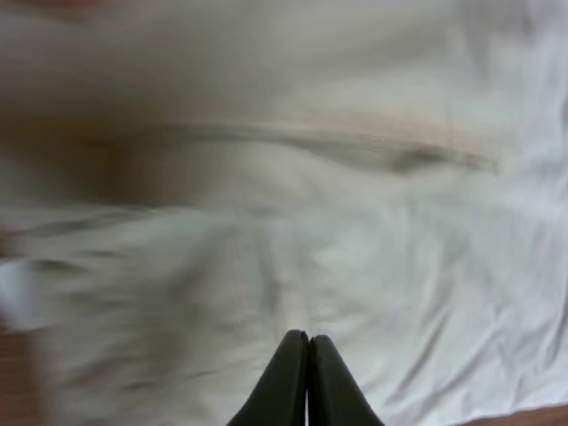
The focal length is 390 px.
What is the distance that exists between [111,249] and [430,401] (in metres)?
0.236

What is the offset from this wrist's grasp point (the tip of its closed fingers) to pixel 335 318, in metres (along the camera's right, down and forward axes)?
(0.026, 0.032, 0.142)

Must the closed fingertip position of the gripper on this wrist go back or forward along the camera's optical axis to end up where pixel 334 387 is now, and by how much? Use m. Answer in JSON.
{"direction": "back", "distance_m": 0.030}

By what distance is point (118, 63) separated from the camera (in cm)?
18.2

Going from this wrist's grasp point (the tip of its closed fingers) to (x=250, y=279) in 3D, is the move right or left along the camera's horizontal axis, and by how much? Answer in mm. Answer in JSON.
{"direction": "left", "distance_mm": 25}

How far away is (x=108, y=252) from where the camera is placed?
0.203m

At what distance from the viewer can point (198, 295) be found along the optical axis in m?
0.218

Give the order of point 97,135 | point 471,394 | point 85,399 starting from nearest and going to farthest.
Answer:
point 97,135, point 85,399, point 471,394

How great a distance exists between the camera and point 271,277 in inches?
8.77

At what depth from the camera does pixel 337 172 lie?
21.4 cm

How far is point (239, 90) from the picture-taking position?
0.194m

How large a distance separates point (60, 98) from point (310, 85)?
0.387 ft

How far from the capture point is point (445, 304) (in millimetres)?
250

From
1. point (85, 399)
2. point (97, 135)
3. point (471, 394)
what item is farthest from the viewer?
point (471, 394)

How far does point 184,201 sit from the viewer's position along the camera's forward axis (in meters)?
0.203

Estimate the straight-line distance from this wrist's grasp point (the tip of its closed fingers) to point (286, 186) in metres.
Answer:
0.126

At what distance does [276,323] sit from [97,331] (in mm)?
97

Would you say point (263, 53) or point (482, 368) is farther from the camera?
point (482, 368)

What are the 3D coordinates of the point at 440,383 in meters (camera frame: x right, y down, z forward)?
(0.112, 0.123, 0.267)

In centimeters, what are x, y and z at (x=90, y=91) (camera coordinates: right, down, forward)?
(-8.9, -5.6, 18.3)

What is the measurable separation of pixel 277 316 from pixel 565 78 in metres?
0.229

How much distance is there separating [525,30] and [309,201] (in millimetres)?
161

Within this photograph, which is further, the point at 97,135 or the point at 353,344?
the point at 353,344

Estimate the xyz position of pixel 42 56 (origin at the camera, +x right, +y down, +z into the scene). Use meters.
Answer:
(-0.107, -0.070, 0.177)

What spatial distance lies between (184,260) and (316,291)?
3.10 inches

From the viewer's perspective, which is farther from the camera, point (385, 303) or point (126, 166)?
point (385, 303)

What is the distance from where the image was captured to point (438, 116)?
216 mm
